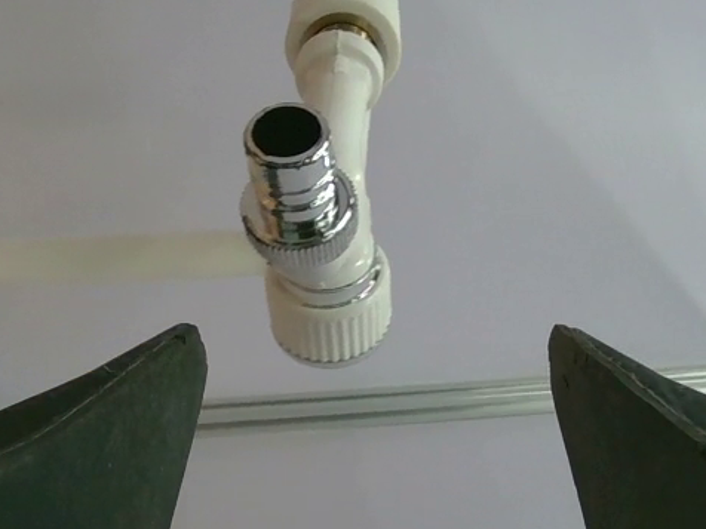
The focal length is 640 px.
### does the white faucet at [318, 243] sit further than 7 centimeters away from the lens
Yes.

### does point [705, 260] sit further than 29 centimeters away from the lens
Yes.

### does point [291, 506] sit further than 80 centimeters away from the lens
No.

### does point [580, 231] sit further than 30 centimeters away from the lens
Yes.

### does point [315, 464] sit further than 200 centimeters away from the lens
No.

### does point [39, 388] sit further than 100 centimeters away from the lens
No.

